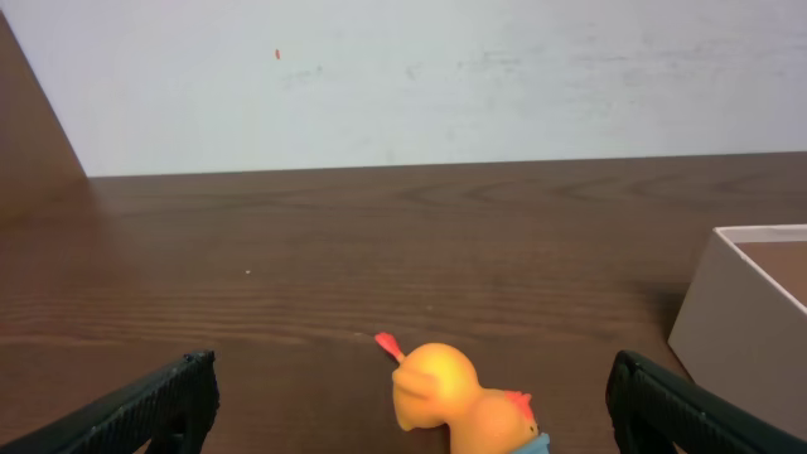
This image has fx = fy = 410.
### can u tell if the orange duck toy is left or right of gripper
right

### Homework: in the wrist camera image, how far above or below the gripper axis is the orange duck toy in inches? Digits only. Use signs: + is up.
-4.5

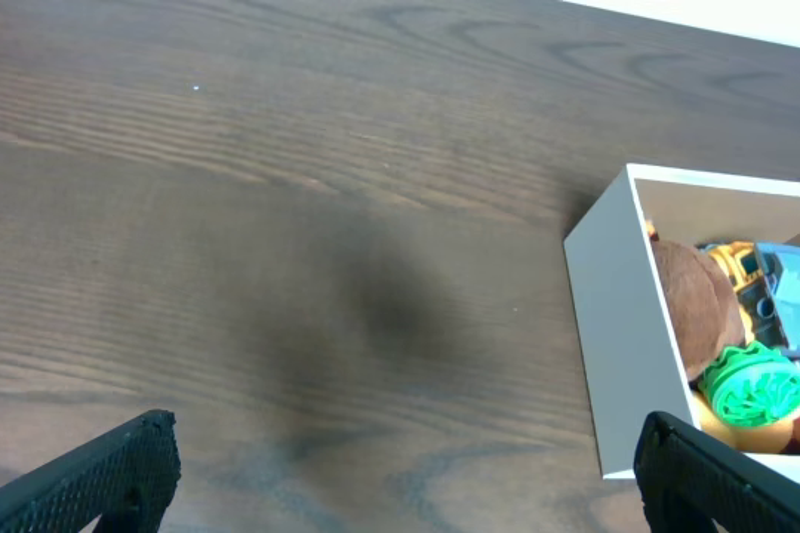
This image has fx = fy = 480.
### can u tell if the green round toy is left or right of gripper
right

